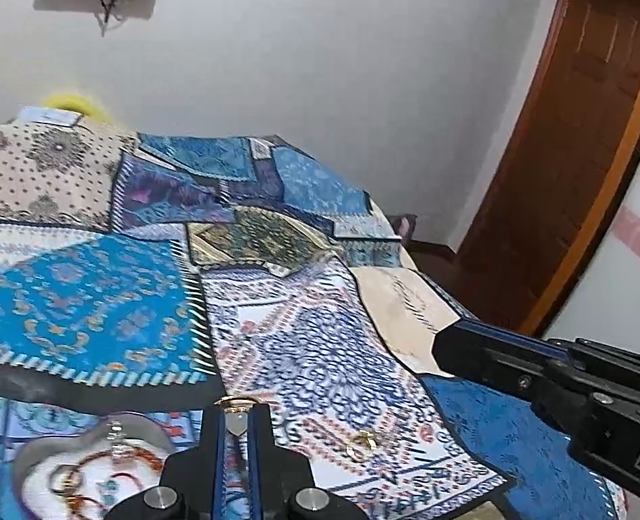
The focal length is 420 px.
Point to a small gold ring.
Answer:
(236,401)

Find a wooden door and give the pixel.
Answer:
[595,102]

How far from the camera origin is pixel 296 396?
27.4 centimetres

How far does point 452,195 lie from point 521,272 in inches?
24.41

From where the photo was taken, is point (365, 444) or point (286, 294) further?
point (286, 294)

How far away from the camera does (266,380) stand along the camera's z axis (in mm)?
302

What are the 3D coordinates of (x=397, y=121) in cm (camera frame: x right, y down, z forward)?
(38.1, -65.2, 186.0)

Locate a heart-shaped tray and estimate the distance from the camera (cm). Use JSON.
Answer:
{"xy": [50, 445], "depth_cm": 18.0}

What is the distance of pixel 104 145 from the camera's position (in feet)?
2.06

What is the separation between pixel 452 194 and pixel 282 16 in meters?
1.37

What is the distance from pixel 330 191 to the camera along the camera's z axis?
34.93 inches

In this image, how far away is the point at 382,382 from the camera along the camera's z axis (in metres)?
0.32

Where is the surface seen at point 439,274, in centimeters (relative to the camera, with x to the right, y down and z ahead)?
(68.3, 7.0, 229.9)

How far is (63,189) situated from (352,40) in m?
1.40

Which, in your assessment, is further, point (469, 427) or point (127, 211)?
point (127, 211)

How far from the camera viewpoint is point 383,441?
0.27 m

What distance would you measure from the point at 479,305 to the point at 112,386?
7.032 ft

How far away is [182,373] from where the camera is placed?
1.013ft

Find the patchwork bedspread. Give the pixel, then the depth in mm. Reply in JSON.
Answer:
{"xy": [102, 310], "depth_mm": 322}

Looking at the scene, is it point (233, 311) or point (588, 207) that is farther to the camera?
point (588, 207)

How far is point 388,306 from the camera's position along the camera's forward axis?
465 mm
